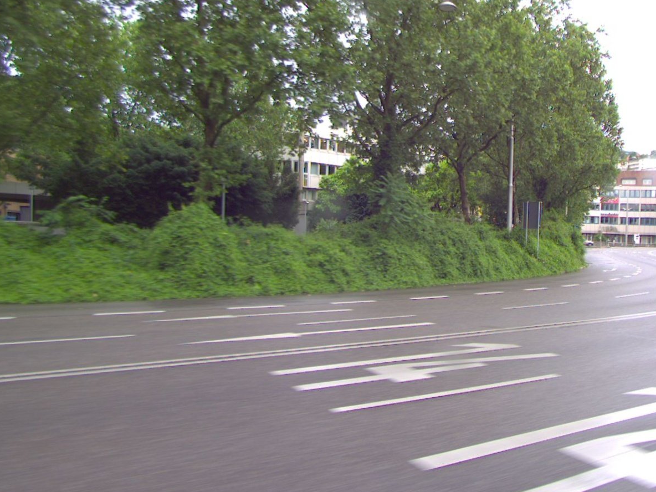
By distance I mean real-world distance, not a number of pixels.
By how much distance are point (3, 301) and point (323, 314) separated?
9601 mm

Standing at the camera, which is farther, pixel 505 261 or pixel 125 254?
pixel 505 261

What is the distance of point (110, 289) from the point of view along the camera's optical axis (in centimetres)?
1729

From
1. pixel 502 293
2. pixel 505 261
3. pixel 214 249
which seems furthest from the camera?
pixel 505 261

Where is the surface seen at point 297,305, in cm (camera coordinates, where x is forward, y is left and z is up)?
(1460, 75, -149)

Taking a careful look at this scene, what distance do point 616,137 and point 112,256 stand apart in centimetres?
4818

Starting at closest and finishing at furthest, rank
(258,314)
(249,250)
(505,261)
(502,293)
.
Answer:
(258,314), (502,293), (249,250), (505,261)

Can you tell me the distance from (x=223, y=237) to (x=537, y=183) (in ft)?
115

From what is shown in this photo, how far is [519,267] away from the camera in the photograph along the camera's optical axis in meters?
28.8

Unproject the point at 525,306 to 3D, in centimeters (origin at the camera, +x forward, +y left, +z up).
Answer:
(1343, -506, -149)

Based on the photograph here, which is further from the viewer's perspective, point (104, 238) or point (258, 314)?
point (104, 238)

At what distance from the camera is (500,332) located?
9.24 metres

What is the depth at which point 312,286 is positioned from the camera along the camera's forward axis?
20065mm

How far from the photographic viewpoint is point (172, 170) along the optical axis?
32297 mm

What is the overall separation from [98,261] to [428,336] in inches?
506

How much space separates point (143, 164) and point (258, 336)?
24.9 metres

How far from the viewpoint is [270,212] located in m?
37.7

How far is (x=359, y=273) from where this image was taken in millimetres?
21576

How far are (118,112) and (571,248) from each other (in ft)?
123

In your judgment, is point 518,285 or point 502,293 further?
point 518,285

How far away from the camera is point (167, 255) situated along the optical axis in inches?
736

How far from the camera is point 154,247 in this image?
18815mm

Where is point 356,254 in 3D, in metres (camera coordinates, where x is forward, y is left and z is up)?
(22.07, -1.20, -0.31)
